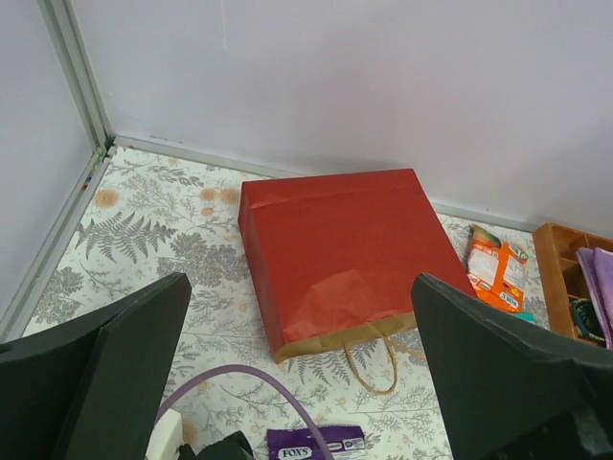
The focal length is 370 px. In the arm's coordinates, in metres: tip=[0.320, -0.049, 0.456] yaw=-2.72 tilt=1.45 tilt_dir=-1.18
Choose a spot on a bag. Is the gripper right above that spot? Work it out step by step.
Bag: pixel (339, 244)
Going straight down, the gripper lands at: (227, 417)
Offset right in the picture ≈ 0.129 m
Offset up in the picture ≈ 0.222 m
Picture right, in the arm's axes = (cos(yaw), sin(yaw)) = (cos(-2.72), sin(-2.72)) = (-0.912, -0.409)
Picture up, in the arm's axes = (-sin(yaw), cos(yaw)) = (0.409, -0.912)
Move = offset right · picture right + offset up · picture up = 0.129 · (-0.912, -0.409) + 0.222 · (0.409, -0.912) = (-0.027, -0.255) m
Goal = tip + move = (0.320, -0.049) + (-0.027, -0.255) = (0.293, -0.304) m
Length of the move = √((-0.027)² + (-0.255)²) = 0.256 m
Lined up (within 0.02 m)? 0.256 ≥ 0.02, so no
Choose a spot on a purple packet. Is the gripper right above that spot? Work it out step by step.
Purple packet: pixel (288, 445)
Going straight down, the gripper lands at: (227, 417)
Offset right in the picture ≈ 0.085 m
Offset up in the picture ≈ -0.033 m
Picture right, in the arm's axes = (cos(yaw), sin(yaw)) = (cos(-2.72), sin(-2.72)) = (-0.912, -0.409)
Picture up, in the arm's axes = (-sin(yaw), cos(yaw)) = (0.409, -0.912)
Move = offset right · picture right + offset up · picture up = 0.085 · (-0.912, -0.409) + (-0.033) · (0.409, -0.912) = (-0.091, -0.005) m
Goal = tip + move = (0.320, -0.049) + (-0.091, -0.005) = (0.229, -0.054) m
Length of the move = √((-0.091)² + (-0.005)²) = 0.091 m
Lined up (within 0.02 m)? 0.091 ≥ 0.02, so no
